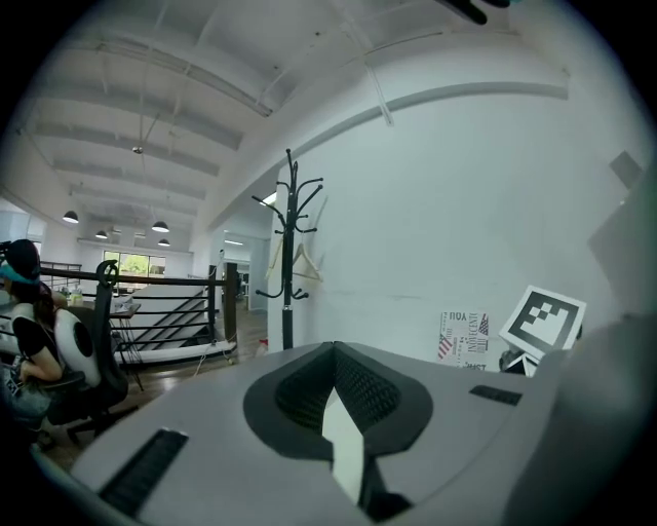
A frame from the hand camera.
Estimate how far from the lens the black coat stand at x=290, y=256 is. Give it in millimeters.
Around 719mm.
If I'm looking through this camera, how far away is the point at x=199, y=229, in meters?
Around 3.813m.
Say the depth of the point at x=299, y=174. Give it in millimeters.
It's about 1119mm away.
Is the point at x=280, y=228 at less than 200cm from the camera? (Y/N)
Y
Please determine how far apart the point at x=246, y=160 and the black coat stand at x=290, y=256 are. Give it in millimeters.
The distance is about 2168mm.
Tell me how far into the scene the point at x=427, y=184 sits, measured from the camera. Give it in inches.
I'd say 22.7in.
